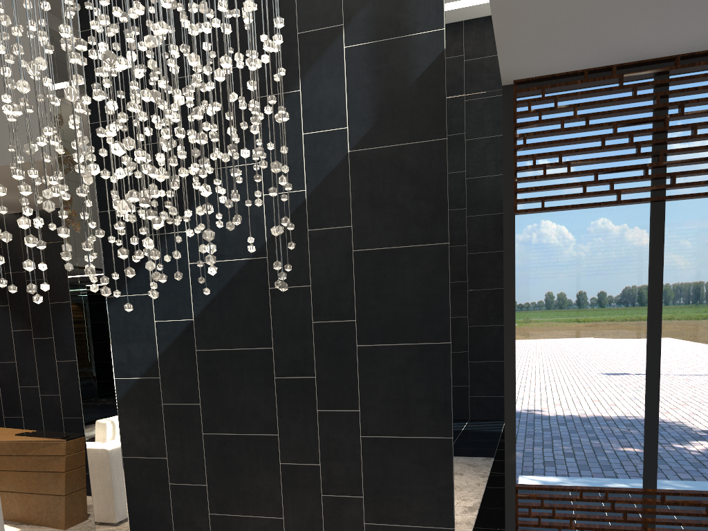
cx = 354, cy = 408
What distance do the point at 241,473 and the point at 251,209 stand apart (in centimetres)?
169

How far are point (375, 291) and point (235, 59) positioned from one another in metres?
1.37

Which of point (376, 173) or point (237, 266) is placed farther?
point (237, 266)

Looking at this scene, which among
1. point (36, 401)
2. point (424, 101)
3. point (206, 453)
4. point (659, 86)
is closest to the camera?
point (659, 86)

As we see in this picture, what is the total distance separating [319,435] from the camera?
3758mm

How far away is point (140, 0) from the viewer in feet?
12.0

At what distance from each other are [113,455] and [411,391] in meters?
2.22

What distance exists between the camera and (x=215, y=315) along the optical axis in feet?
12.6

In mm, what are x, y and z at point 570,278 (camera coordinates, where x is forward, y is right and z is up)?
(3190, 1160, 698)

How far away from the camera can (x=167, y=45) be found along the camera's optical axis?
3661mm

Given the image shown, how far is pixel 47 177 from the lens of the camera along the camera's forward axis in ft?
8.87

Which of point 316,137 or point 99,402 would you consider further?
point 99,402

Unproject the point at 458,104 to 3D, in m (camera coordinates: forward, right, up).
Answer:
(3.23, 0.57, 1.65)

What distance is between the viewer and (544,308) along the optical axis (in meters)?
3.25

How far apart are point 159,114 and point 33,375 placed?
3336 millimetres

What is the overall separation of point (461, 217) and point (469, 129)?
18.1 inches

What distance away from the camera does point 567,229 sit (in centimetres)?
316

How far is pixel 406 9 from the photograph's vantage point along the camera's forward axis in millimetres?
3231

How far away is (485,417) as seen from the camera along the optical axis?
11.3ft

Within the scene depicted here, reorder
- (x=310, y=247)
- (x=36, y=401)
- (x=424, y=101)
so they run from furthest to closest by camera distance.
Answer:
(x=36, y=401) > (x=310, y=247) > (x=424, y=101)

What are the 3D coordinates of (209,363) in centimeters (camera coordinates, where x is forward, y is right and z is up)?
(390, -94, 30)

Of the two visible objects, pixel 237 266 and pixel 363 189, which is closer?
pixel 363 189

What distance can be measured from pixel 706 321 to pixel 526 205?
1095 millimetres
